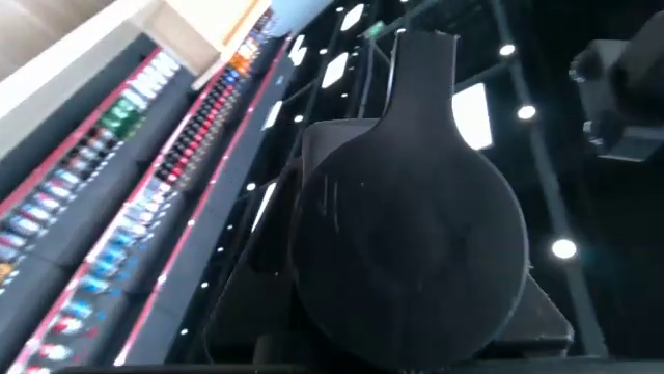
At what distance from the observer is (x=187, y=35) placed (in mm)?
805

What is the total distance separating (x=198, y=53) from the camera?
32.77 inches

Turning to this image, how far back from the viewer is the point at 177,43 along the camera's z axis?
822 mm
